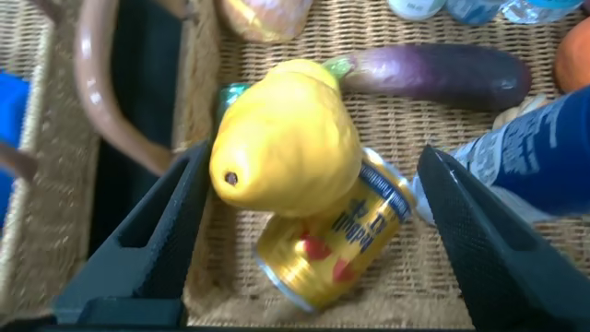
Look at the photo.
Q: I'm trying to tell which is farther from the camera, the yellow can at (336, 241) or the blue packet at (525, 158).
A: the yellow can
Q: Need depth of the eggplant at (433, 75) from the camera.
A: 21.6 cm
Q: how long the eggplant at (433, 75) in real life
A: 14.2 cm
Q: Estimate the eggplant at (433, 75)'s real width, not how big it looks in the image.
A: 4.1 cm
